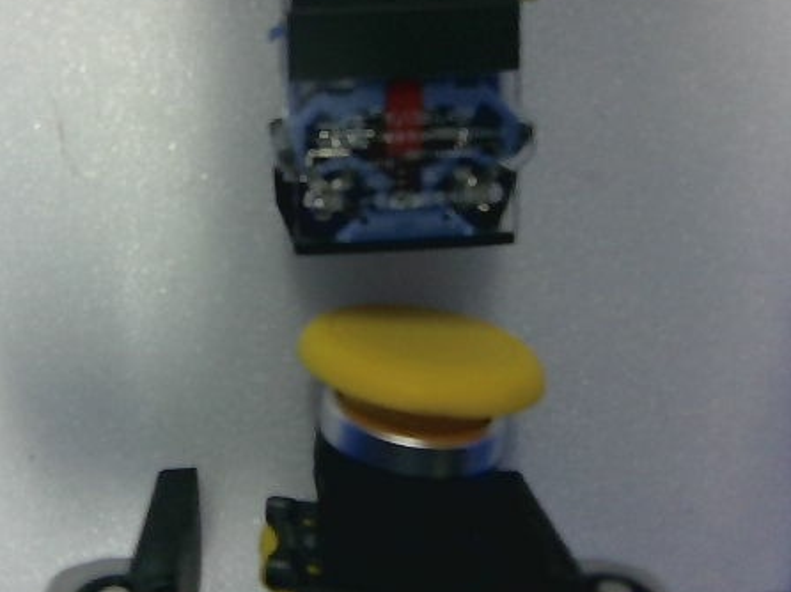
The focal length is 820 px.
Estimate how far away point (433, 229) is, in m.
0.122
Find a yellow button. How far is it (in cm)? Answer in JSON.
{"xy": [391, 357], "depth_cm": 13.2}
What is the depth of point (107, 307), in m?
0.156
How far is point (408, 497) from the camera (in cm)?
12.8
